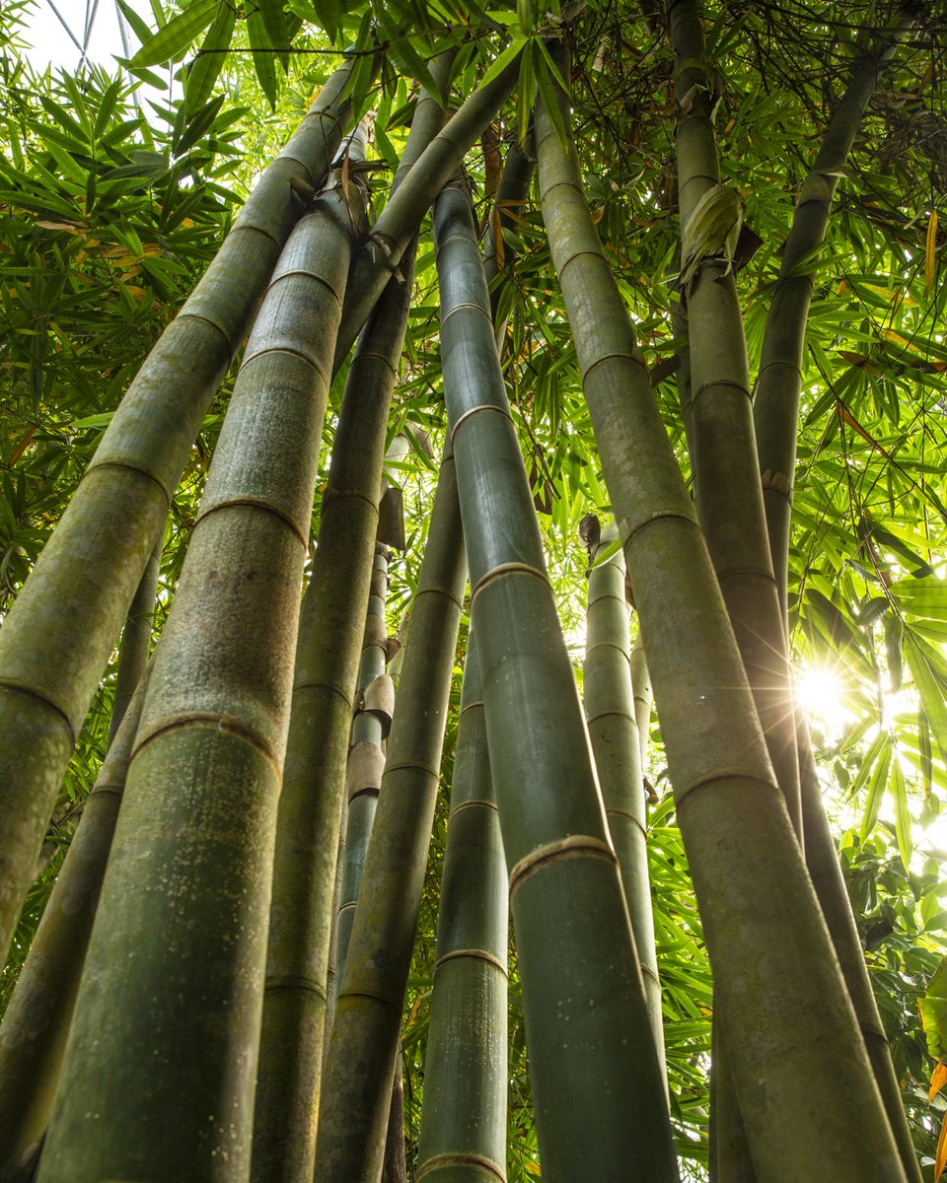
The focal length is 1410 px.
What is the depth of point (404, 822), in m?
4.043
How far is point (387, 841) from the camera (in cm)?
401.4
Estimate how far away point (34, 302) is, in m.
5.625
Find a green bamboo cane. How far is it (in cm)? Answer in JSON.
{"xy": [800, 298], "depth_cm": 444.2}
